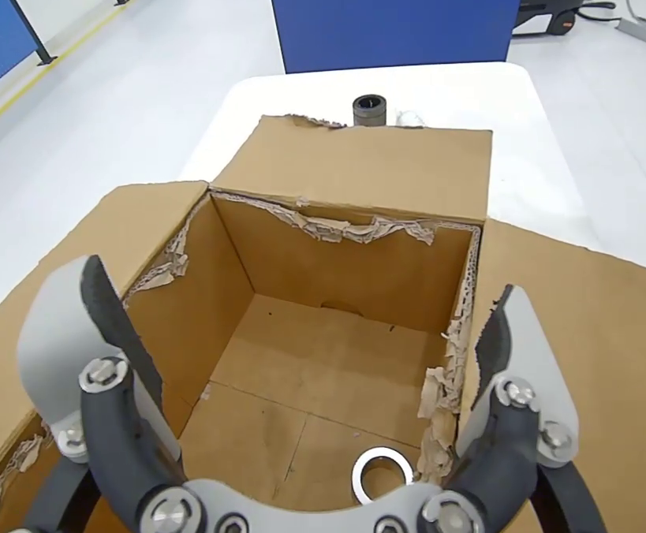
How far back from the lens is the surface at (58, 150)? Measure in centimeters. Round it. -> 204 cm
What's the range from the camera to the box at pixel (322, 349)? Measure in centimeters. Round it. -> 39 cm
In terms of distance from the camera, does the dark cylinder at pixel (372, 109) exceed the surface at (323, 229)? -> yes
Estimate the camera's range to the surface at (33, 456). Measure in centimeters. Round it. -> 21 cm
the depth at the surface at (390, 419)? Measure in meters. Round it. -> 0.34 m
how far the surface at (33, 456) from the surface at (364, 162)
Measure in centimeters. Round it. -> 32 cm
